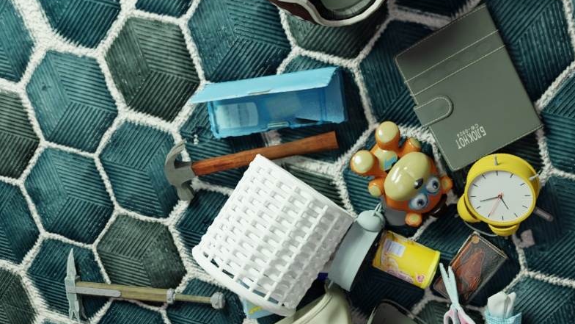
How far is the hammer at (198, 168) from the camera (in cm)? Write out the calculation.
Edges: (175, 188), (334, 132)
Physical span across the view ~ 28.4 cm
Span in the image = sqrt((334 - 175)**2 + (188 - 132)**2) = 169 px
Focal length ~ 670 px
Depth = focal length * physical span / span in the image = 670 * 28.4 / 169 = 112.6 cm
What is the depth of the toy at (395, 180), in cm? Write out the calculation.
Edges: (375, 132), (442, 210)
Physical span across the view ~ 16.3 cm
Span in the image = sqrt((442 - 375)**2 + (210 - 132)**2) = 103 px
Depth = focal length * physical span / span in the image = 670 * 16.3 / 103 = 106.0 cm
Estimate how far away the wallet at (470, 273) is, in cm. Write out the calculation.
Edges: (489, 241), (446, 297)
Physical span across the view ~ 12.0 cm
Span in the image = sqrt((489 - 446)**2 + (297 - 241)**2) = 71 px
Depth = focal length * physical span / span in the image = 670 * 12.0 / 71 = 113.2 cm
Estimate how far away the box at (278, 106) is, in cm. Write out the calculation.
Edges: (189, 101), (343, 81)
Physical span across the view ~ 24.5 cm
Span in the image = sqrt((343 - 189)**2 + (101 - 81)**2) = 155 px
Depth = focal length * physical span / span in the image = 670 * 24.5 / 155 = 105.9 cm
